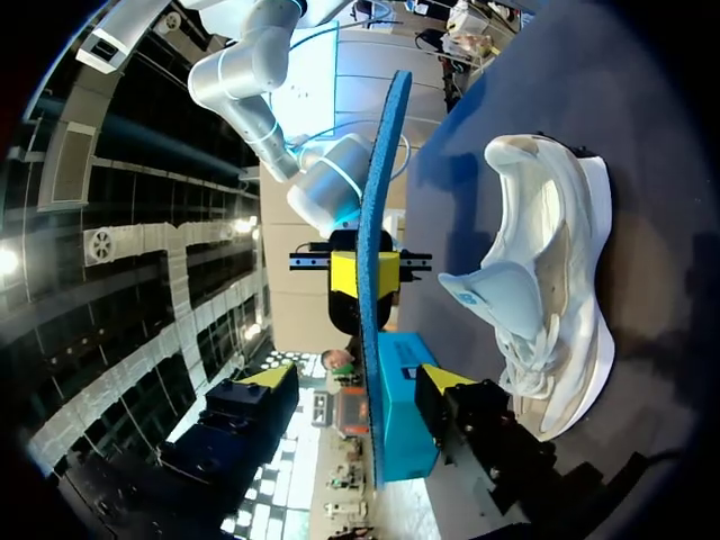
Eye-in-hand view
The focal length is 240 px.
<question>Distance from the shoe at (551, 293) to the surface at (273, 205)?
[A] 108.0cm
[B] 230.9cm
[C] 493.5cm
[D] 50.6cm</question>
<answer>B</answer>
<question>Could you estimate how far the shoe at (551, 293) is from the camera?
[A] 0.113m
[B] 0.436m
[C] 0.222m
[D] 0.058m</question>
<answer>A</answer>
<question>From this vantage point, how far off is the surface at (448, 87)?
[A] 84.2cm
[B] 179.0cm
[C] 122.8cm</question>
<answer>B</answer>
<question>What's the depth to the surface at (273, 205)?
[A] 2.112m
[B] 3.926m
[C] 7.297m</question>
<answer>A</answer>
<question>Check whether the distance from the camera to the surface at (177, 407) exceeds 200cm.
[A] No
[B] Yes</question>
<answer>B</answer>
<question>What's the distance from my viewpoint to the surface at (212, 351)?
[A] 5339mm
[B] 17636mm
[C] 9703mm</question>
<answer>A</answer>
